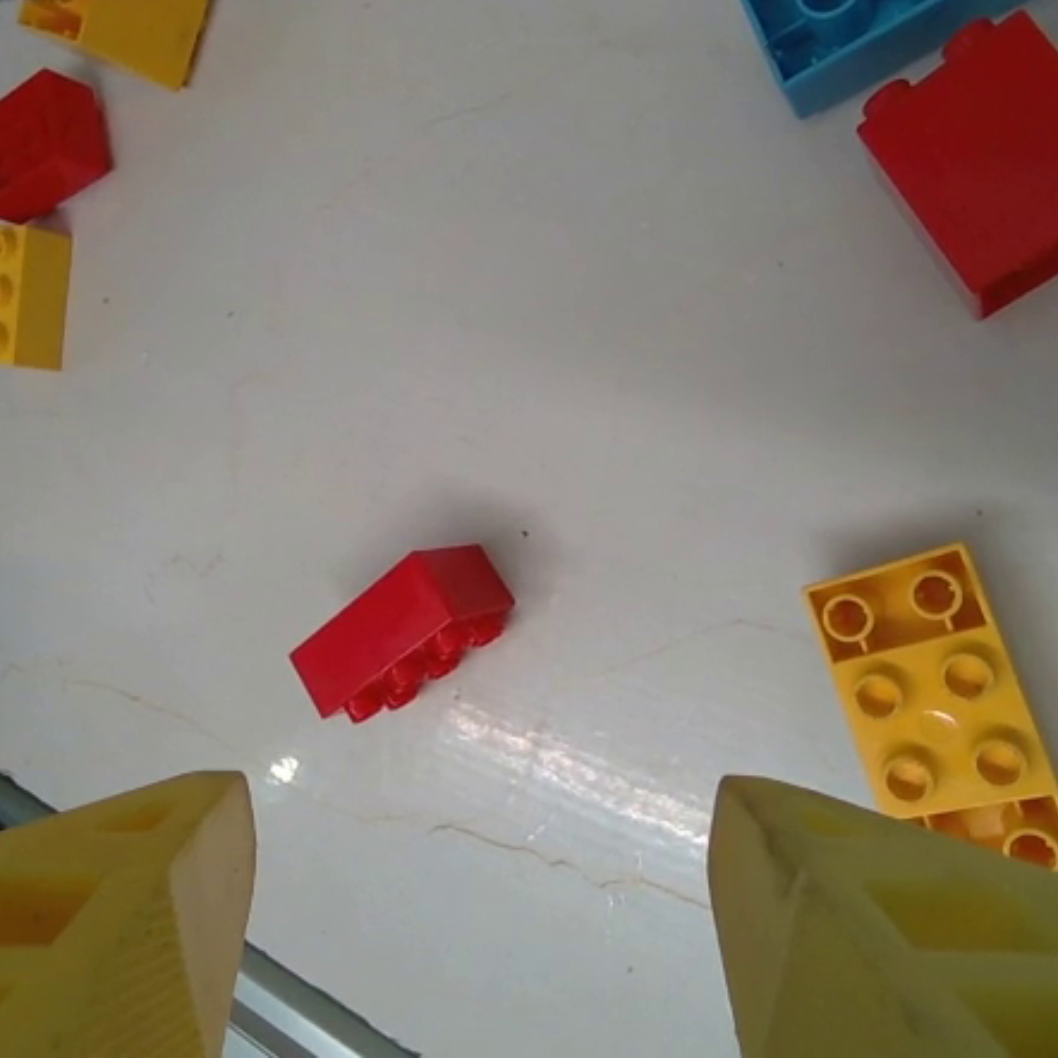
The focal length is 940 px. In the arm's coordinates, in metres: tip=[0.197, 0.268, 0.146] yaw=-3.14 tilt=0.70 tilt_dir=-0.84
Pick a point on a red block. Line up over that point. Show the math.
Red block: pixel (1004, 154)
Spot straight below the gripper: (773, 653)
Error right in the picture ≈ 0.047 m
Error up in the picture ≈ 0.094 m
Picture right, in the arm's axes = (cos(yaw), sin(yaw)) = (cos(-3.14), sin(-3.14)) = (-1.000, -0.002)
Picture up, in the arm's axes = (-sin(yaw), cos(yaw)) = (0.002, -1.000)
Move = error right * picture right + error up * picture up = 0.047 * (-1.000, -0.002) + 0.094 * (0.002, -1.000) = (-0.047, -0.094) m
Target = tip + move = (0.197, 0.268) + (-0.047, -0.094) = (0.150, 0.174) m
Distance to move = sqrt((-0.047)^2 + (-0.094)^2) = 0.105 m
Lined up before moving (within 0.02 m)? 0.105 >= 0.02, so no
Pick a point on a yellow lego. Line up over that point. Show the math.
Yellow lego: pixel (929, 685)
Spot straight below the gripper: (773, 653)
Error right in the picture ≈ 0.033 m
Error up in the picture ≈ -0.001 m
Picture right, in the arm's axes = (cos(yaw), sin(yaw)) = (cos(-3.14), sin(-3.14)) = (-1.000, -0.002)
Picture up, in the arm's axes = (-sin(yaw), cos(yaw)) = (0.002, -1.000)
Move = error right * picture right + error up * picture up = 0.033 * (-1.000, -0.002) + (-0.001) * (0.002, -1.000) = (-0.033, 0.001) m
Target = tip + move = (0.197, 0.268) + (-0.033, 0.001) = (0.164, 0.269) m
Distance to move = sqrt((-0.033)^2 + 0.001^2) = 0.033 m
Lined up before moving (within 0.02 m)? 0.033 >= 0.02, so no
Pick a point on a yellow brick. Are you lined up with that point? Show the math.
Yellow brick: pixel (147, 27)
Spot straight below the gripper: (773, 653)
Error right in the picture ≈ -0.178 m
Error up in the picture ≈ 0.177 m
Picture right, in the arm's axes = (cos(yaw), sin(yaw)) = (cos(-3.14), sin(-3.14)) = (-1.000, -0.002)
Picture up, in the arm's axes = (-sin(yaw), cos(yaw)) = (0.002, -1.000)
Move = error right * picture right + error up * picture up = -0.178 * (-1.000, -0.002) + 0.177 * (0.002, -1.000) = (0.178, -0.177) m
Target = tip + move = (0.197, 0.268) + (0.178, -0.177) = (0.375, 0.091) m
Distance to move = sqrt(0.178^2 + (-0.177)^2) = 0.251 m
Lined up (within 0.02 m)? 0.251 >= 0.02, so no
